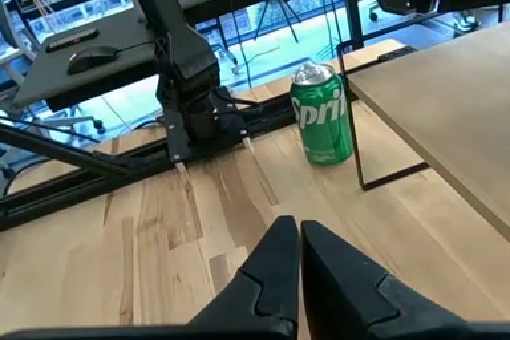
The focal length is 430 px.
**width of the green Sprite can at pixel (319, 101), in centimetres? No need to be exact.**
About 6 cm, judging by the image.

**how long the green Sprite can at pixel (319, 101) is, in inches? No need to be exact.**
I'd guess 5 in.

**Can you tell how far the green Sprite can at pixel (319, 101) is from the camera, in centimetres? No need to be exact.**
Roughly 50 cm.

